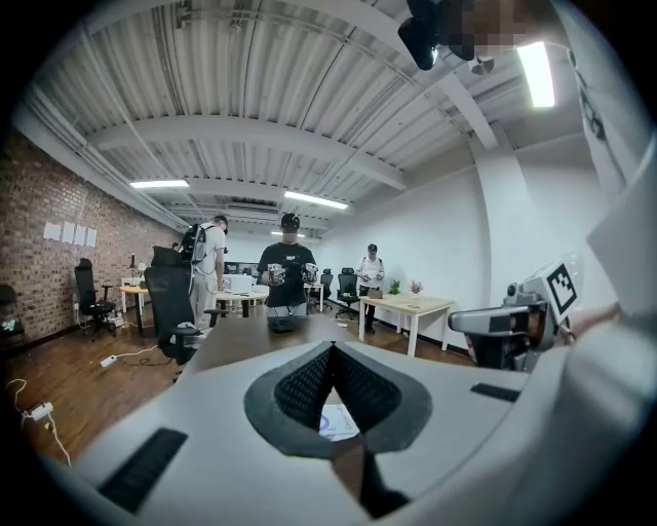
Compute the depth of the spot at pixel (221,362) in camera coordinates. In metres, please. 0.475 metres.
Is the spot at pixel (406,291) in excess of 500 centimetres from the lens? No.
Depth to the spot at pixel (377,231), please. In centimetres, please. 339.1 centimetres.
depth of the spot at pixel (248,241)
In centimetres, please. 543.4 centimetres.
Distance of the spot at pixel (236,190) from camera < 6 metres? Yes.
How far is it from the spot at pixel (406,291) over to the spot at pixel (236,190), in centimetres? 404.5 centimetres.
